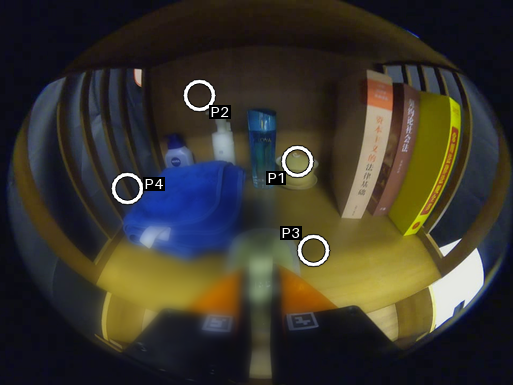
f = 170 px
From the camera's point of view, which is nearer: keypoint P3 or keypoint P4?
Keypoint P3

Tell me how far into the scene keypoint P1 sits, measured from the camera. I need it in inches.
Roughly 13.5 inches

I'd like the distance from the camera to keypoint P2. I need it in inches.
Roughly 12.6 inches

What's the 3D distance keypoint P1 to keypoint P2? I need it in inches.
Roughly 10.7 inches

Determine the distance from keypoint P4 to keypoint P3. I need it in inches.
Roughly 14.2 inches

